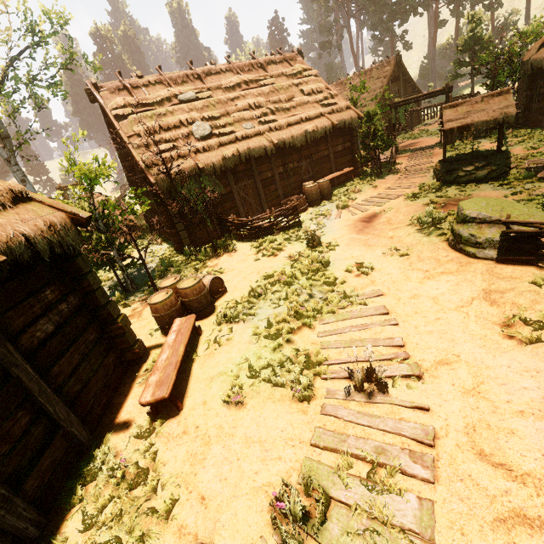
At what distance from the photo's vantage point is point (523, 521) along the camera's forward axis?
2.63 meters

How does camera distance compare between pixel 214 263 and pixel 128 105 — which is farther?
pixel 128 105

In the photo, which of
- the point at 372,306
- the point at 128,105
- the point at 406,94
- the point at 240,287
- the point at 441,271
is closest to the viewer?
the point at 372,306

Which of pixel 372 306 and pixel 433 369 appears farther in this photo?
pixel 372 306

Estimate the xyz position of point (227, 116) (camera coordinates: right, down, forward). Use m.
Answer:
(-2.24, -7.77, 13.62)

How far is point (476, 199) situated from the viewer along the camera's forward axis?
689cm

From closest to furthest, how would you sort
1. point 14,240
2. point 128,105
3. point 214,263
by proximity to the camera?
point 14,240 < point 214,263 < point 128,105

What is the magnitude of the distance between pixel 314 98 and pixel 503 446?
56.3 feet

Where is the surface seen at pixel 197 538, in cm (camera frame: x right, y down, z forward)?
(-86, 309, 315)

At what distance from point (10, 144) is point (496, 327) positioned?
23.4 metres

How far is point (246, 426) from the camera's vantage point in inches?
163

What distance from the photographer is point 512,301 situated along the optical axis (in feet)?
16.3

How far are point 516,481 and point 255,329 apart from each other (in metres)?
4.39

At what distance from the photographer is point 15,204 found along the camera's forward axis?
4.59 meters

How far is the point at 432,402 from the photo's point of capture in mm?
3904

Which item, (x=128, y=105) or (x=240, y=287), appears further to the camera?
(x=128, y=105)

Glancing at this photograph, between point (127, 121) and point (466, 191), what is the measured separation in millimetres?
14224

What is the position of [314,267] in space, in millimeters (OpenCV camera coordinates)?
(1209, -132, 7664)

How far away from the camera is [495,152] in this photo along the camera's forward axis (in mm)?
10797

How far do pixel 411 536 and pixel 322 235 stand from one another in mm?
8752

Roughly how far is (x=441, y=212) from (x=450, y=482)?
726cm

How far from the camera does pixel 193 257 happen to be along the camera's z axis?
11852 mm

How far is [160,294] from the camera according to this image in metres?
6.93
